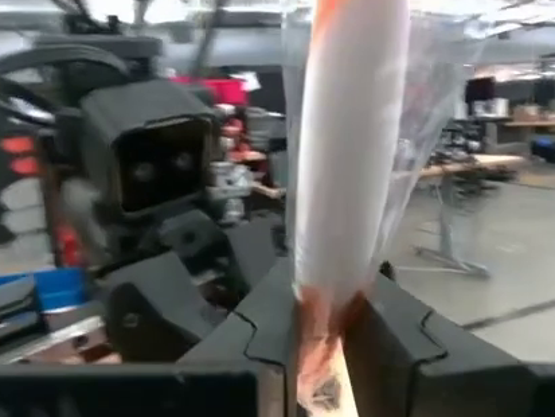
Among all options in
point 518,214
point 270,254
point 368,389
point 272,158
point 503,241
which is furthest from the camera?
point 518,214

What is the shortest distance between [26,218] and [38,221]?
0.067 metres

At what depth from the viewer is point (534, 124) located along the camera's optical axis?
529.2 centimetres

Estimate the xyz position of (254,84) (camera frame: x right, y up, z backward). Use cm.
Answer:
(-26.8, 143.9, -499.4)

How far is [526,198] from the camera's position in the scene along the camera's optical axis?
4770 millimetres

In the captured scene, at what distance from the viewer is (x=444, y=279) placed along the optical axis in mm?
2892

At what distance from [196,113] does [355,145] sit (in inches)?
4.88

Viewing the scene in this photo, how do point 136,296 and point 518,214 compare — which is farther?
point 518,214

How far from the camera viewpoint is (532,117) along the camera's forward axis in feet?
17.283

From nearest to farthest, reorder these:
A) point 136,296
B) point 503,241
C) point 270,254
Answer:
point 136,296
point 270,254
point 503,241

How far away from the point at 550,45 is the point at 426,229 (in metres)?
3.006

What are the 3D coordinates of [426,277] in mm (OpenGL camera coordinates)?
(1002, -465, -2939)

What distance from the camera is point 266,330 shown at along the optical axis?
67 millimetres

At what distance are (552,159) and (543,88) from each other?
0.913 meters

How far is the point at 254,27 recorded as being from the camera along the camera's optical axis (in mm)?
5086

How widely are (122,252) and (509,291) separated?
113.98 inches

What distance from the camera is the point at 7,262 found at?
3511 millimetres

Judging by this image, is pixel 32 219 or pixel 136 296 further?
pixel 32 219

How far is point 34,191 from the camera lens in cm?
238.9

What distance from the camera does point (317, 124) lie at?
0.069 metres

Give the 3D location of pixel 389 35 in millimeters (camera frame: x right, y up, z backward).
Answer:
(16, 25, -62)

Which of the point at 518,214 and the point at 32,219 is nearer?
the point at 32,219

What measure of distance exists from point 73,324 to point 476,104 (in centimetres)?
560.2
